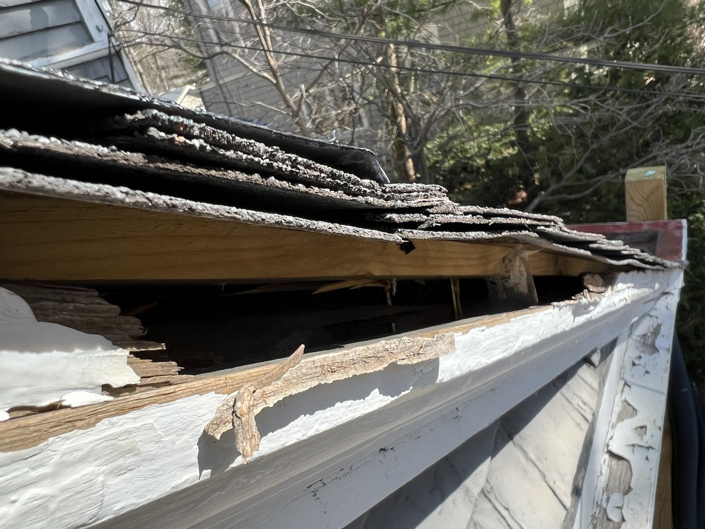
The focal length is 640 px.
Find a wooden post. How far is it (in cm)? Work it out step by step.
Pixel: (645, 194)
Edge pixels: (645, 220), (646, 167)
Apparent size = √((646 - 645)² + (220 - 167)²) = 53 px
Real size ≈ 11.1 cm
Distance = focal length · real size / apparent size = 640 · 11.1 / 53 = 134.0 cm
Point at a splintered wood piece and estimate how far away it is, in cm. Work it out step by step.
Pixel: (313, 377)
Edge pixels: (205, 429), (452, 334)
Apparent size = √((452 - 205)² + (429 - 334)²) = 265 px
Real size ≈ 16.3 cm
Distance = focal length · real size / apparent size = 640 · 16.3 / 265 = 39.4 cm
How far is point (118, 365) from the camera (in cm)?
36.7
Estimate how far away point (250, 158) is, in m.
0.392
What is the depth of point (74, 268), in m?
0.389
